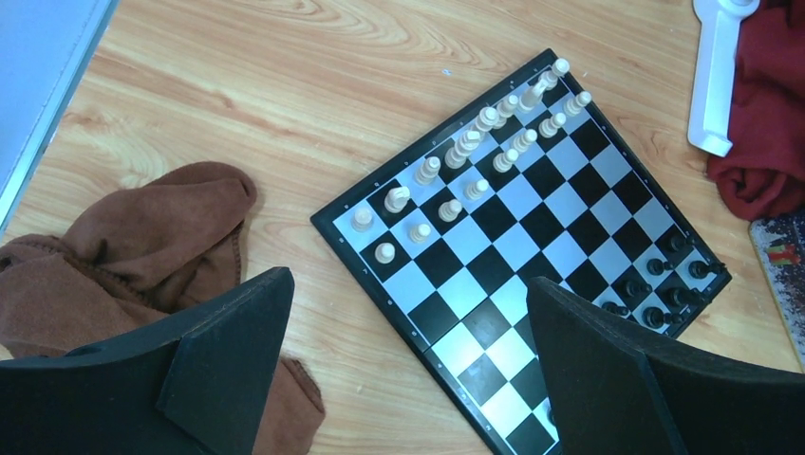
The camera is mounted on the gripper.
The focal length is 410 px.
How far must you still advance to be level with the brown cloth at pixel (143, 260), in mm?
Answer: 81 millimeters.
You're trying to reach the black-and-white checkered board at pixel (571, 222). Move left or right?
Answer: Right.
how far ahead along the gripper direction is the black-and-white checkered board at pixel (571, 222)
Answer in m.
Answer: 0.163 meters.
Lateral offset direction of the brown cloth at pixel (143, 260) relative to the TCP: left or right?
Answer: Left.
